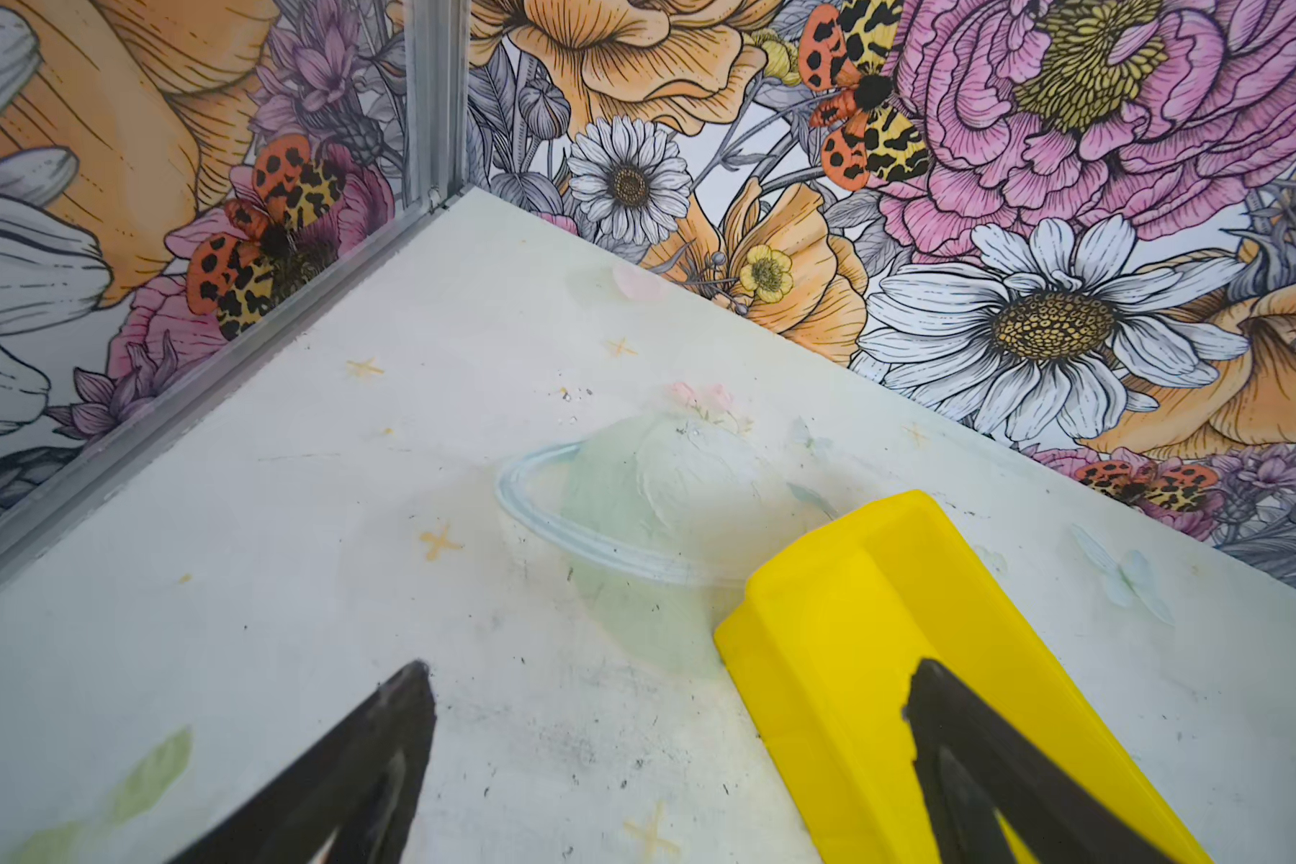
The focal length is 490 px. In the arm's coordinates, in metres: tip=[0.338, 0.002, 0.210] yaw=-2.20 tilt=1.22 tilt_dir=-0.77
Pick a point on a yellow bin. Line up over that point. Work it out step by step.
Yellow bin: at (875, 595)
Going straight down, the gripper lands at: (531, 810)
Gap right in the picture ≈ 0.238 m
Gap up in the picture ≈ 0.127 m
Picture right, in the arm's axes = (cos(yaw), sin(yaw)) = (cos(-2.20), sin(-2.20)) = (-0.589, -0.808)
Picture up, in the arm's axes = (-sin(yaw), cos(yaw)) = (0.808, -0.589)
Move = gap right × picture right + gap up × picture up = 0.238 × (-0.589, -0.808) + 0.127 × (0.808, -0.589) = (-0.038, -0.267) m
Goal = tip + move = (0.338, 0.002) + (-0.038, -0.267) = (0.300, -0.265) m
Length of the move = √((-0.038)² + (-0.267)²) = 0.270 m
Lined up already (within 0.02 m)? 0.270 ≥ 0.02, so no
